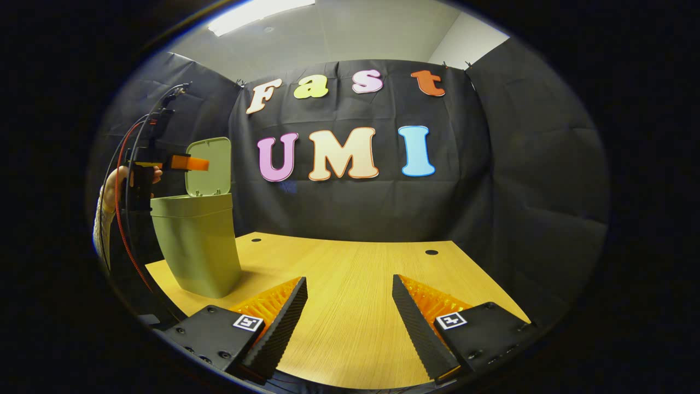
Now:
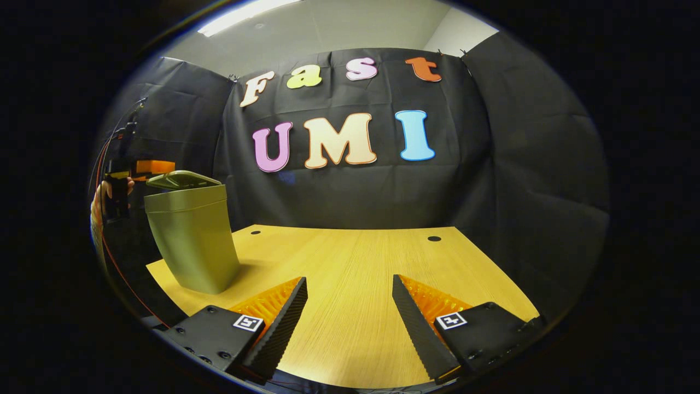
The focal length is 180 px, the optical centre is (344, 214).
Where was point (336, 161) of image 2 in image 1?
[339, 174]
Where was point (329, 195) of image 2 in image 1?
[330, 207]
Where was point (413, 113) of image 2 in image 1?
[416, 129]
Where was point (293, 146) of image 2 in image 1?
[298, 157]
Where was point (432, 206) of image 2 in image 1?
[430, 220]
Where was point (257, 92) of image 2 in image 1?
[264, 99]
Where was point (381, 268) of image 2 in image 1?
[380, 278]
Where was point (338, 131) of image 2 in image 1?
[342, 145]
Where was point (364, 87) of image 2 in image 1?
[369, 100]
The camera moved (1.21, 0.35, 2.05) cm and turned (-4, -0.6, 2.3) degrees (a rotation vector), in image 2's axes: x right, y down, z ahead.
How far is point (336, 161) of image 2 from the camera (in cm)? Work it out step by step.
Same point in image 1: (339, 174)
Lens distortion: too large to triangulate
Estimated depth ≈ 82.2 cm
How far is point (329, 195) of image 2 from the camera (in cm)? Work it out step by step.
Same point in image 1: (330, 207)
Lens distortion: small
Corrected for the turn = (330, 207) rotated by (4, 0.6, -2.3) degrees = (331, 195)
Parallax in x = 331 - 329 = 2 px, too small to triangulate
Estimated depth ≈ 86.1 cm
